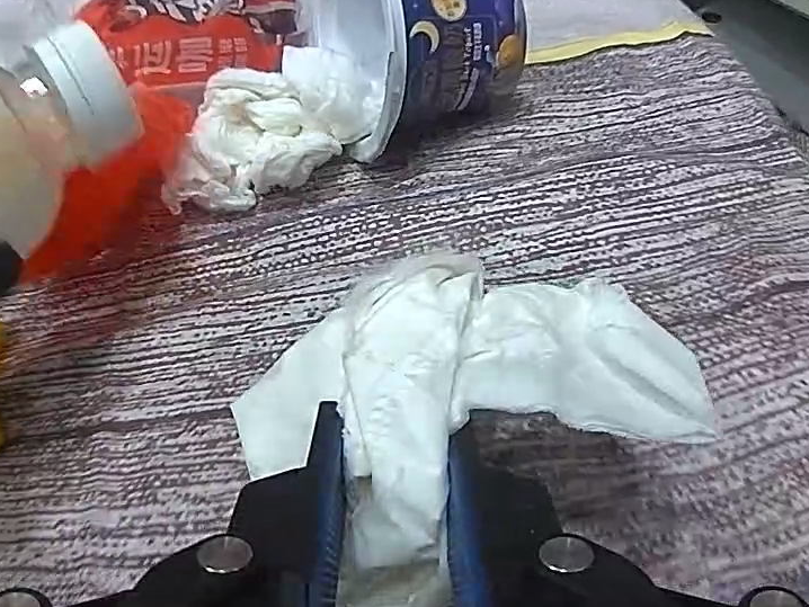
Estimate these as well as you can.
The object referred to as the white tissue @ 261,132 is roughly 8 cm long.
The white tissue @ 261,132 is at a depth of 24 cm.
